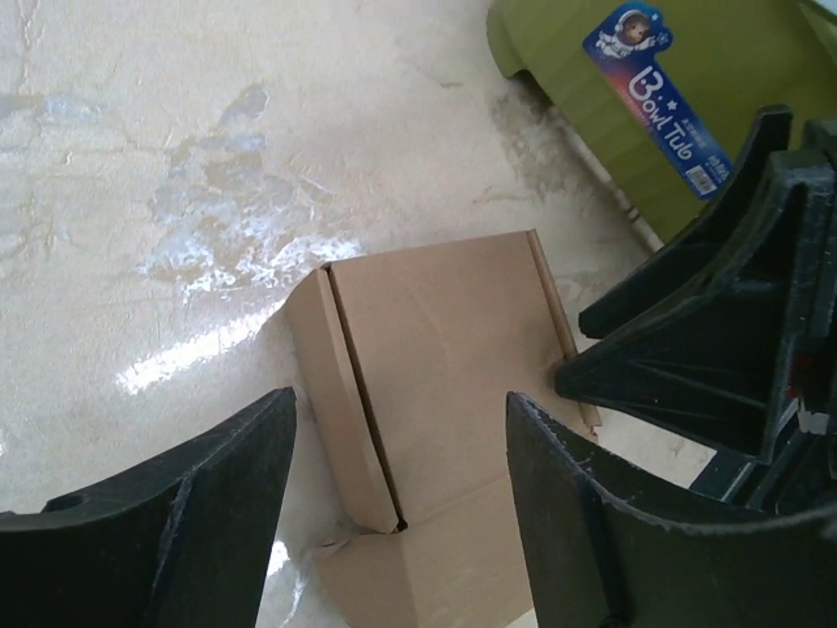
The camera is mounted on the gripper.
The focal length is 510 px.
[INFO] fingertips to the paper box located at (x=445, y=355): 6.2 cm
